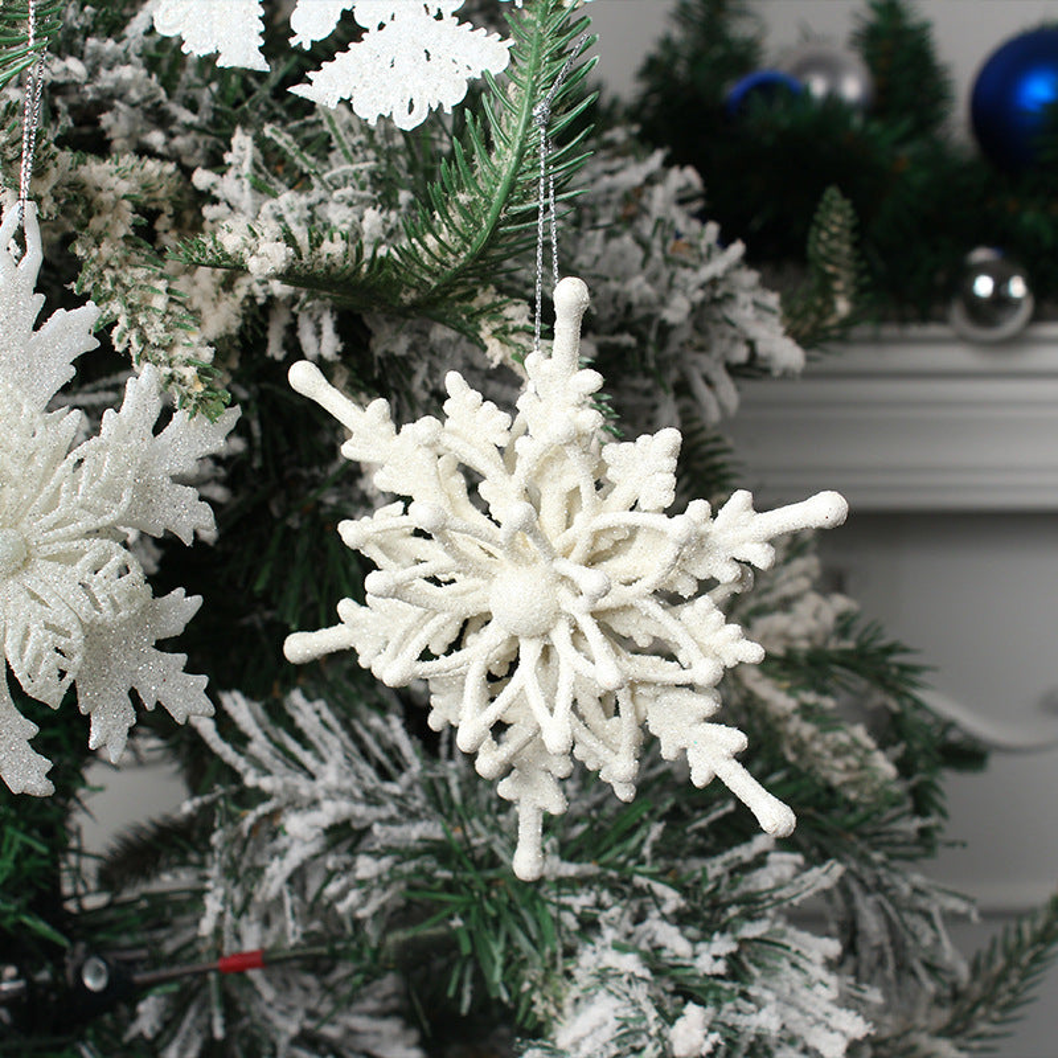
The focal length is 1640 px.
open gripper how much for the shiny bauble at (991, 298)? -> About 6.1 cm.
